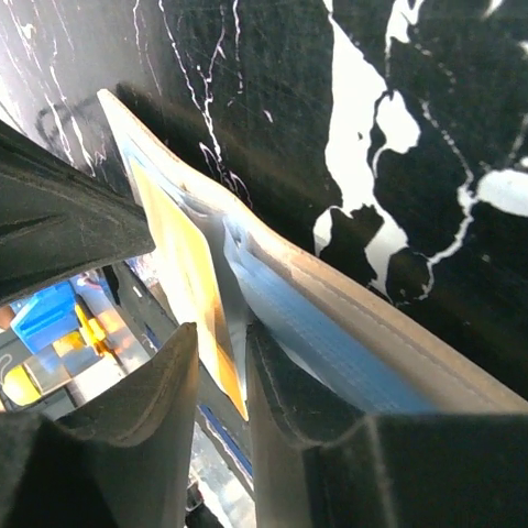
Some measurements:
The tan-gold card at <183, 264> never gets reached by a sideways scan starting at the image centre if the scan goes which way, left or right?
Right
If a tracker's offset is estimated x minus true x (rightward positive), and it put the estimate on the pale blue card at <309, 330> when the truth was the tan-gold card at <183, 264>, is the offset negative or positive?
Positive
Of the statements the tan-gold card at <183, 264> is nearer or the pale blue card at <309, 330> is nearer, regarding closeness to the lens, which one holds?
The pale blue card is nearer
